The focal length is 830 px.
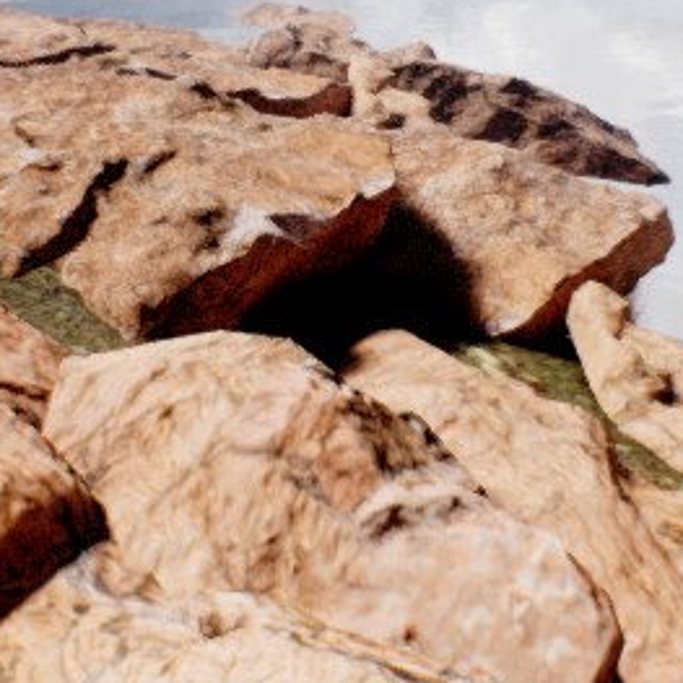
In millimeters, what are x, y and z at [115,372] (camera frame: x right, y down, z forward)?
(-7558, 821, 28266)

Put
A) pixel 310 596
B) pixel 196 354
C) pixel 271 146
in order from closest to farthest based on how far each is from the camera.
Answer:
pixel 310 596, pixel 196 354, pixel 271 146

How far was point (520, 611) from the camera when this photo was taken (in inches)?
942

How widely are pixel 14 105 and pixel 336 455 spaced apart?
153ft

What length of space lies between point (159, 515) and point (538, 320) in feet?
125

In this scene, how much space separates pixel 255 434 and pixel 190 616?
19.4 feet

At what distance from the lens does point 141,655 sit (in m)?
18.1

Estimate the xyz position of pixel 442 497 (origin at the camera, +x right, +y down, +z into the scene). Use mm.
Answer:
(2839, 4143, 25689)

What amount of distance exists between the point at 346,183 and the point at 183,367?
28352 mm

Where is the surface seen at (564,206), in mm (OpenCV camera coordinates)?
(18259, -11450, 68367)

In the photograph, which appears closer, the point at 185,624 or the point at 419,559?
the point at 185,624

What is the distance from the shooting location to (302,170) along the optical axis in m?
54.3

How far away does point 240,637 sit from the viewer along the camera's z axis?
1773cm

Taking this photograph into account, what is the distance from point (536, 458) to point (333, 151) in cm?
2844

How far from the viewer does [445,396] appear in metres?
38.1

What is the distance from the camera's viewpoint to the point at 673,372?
53360 mm

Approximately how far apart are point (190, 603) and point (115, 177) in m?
32.1

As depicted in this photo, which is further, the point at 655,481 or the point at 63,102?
the point at 63,102

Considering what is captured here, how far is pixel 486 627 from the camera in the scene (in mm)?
23772

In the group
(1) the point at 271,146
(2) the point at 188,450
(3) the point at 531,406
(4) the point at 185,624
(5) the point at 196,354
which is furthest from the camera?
(1) the point at 271,146

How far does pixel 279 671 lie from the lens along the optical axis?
16287 mm

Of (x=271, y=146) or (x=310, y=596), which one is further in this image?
(x=271, y=146)

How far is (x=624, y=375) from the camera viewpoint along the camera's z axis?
168 feet
